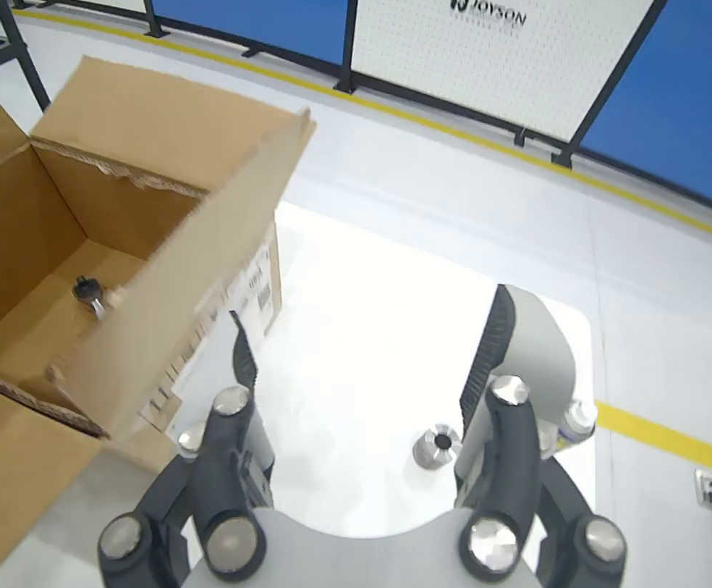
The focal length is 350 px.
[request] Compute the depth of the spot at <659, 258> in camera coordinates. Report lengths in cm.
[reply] Looks like 166.9 centimeters.
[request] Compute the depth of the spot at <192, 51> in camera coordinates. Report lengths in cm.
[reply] Looks like 233.9 centimeters.
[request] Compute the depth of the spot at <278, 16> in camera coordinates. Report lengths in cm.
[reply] Looks like 212.6 centimeters.
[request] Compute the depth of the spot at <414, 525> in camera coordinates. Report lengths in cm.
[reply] Looks like 34.2 centimeters.
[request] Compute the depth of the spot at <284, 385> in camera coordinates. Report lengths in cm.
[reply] Looks like 41.1 centimeters.
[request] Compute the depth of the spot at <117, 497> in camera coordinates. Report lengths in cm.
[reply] Looks like 33.1 centimeters.
